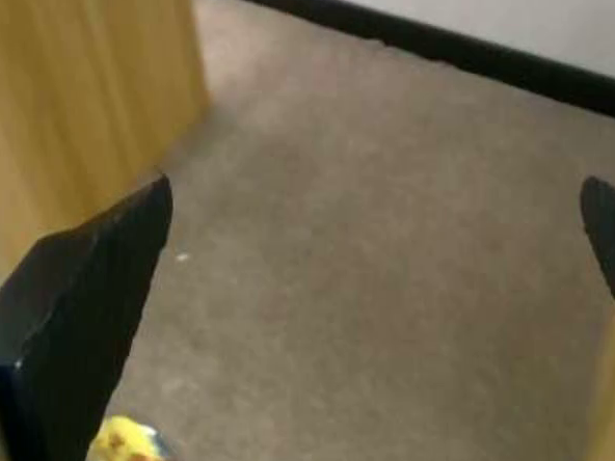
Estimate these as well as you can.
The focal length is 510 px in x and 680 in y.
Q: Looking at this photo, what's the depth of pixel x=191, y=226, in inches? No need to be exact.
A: Approximately 29 inches.
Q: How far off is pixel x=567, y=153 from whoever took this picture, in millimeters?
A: Approximately 731 millimeters.
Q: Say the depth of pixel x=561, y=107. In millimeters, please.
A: Approximately 792 millimeters.
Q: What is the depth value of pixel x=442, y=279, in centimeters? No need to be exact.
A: Approximately 63 centimeters.
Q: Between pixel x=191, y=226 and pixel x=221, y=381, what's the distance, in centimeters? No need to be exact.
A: Approximately 21 centimeters.
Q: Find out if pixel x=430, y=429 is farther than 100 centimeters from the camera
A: No.
